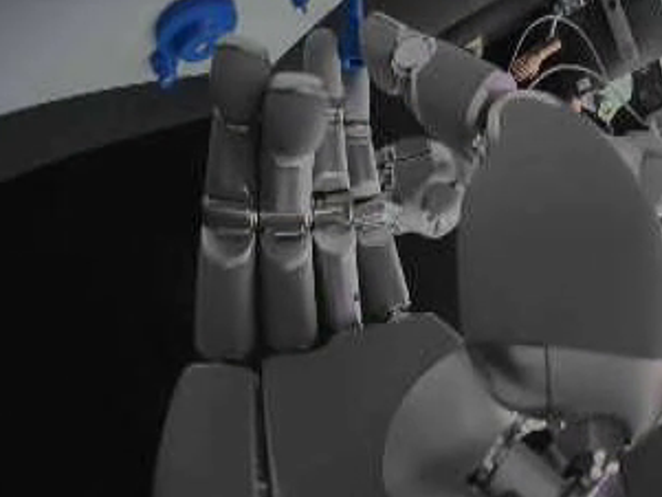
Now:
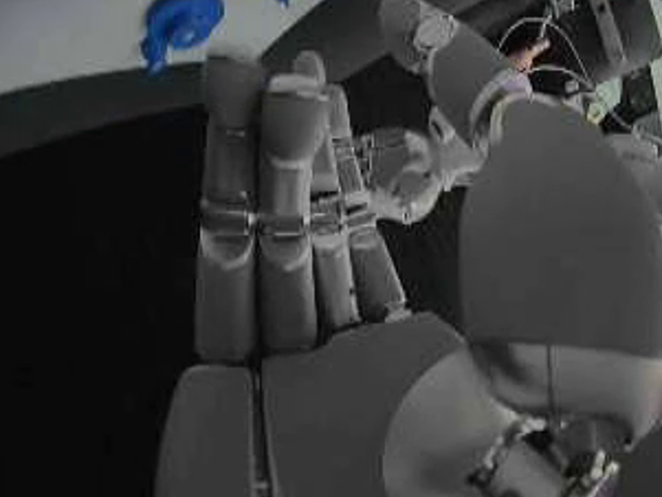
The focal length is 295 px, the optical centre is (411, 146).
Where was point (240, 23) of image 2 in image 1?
[255, 31]
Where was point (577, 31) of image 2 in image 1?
[588, 28]
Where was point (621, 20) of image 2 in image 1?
[631, 15]
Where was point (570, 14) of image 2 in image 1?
[581, 11]
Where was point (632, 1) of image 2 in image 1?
out of view
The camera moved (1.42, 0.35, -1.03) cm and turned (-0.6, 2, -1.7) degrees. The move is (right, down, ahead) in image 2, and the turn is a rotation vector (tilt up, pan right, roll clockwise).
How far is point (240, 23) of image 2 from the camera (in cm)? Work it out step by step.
Same point in image 1: (255, 31)
Lens distortion: too large to triangulate
Estimated depth ≈ 24.8 cm
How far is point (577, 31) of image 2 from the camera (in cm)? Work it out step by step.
Same point in image 1: (588, 28)
Lens distortion: too large to triangulate
Estimated depth ≈ 115.5 cm
